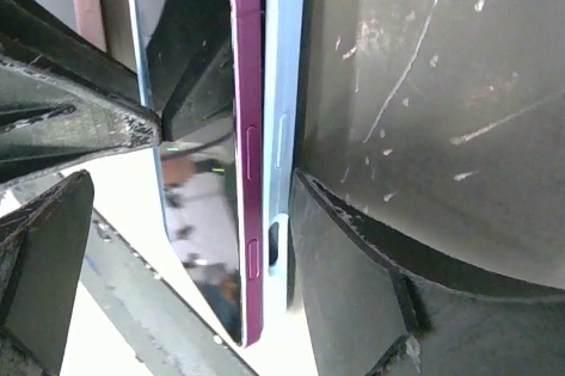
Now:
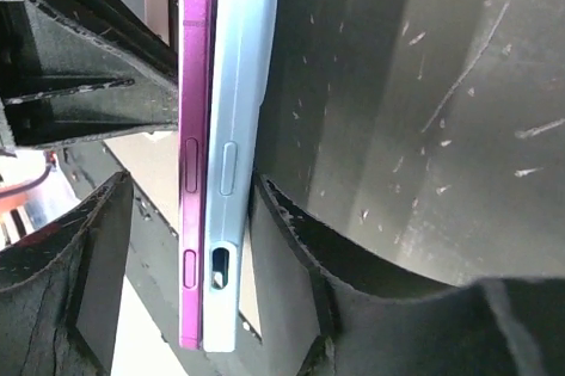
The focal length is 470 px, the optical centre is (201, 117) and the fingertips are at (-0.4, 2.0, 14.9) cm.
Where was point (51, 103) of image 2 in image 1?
out of view
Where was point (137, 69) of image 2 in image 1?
[77, 95]
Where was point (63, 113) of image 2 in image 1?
[2, 153]
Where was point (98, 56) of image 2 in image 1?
[31, 87]
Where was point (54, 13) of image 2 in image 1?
out of view
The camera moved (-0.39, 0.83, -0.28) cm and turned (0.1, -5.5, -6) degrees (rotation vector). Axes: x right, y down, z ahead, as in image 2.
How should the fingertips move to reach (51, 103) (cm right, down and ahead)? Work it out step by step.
In image 1: out of view, so can't triangulate
Depth by eye ~ 18.7 cm
Right of the camera = (x - centre x) * depth / focal length = (51 - 201) * 18.7 / 470 = -6.0 cm
Down from the camera = (y - centre y) * depth / focal length = (103 - 117) * 18.7 / 470 = -0.6 cm
From the fingertips = (right, down, depth) - fingertips = (-6.0, -0.6, 18.7) - (-0.4, 2.0, 14.9) = (-5.6, -2.6, 3.8) cm
Between the fingers? no
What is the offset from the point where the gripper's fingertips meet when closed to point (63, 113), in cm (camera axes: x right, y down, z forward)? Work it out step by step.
In image 1: (2, 153)
Lens distortion: small
With the camera's turn undone = (2, 153) rotated by (-0.1, 5.5, 6) degrees = (51, 135)
Disparity in y = 135 - 113 = 22 px
Pixels from centre = 135 - 117 = 18 px
Depth = (focal length * move down - pixels from centre * move ahead) / disparity = (470 * 0.83 - 18 * (-0.28)) / 22 = (390.1 - (-5.04)) / 22 = 395.14 / 22 = 18.0 cm
Right of the camera = (x - centre x) * depth / focal length = (63 - 201) * 18.0 / 470 = -5.3 cm
Down from the camera = (y - centre y) * depth / focal length = (113 - 117) * 18.0 / 470 = -0.2 cm
From the fingertips = (right, down, depth) - fingertips = (-5.3, -0.2, 18.0) - (-0.4, 2.0, 14.9) = (-4.9, -2.2, 3.1) cm
Between the fingers? no
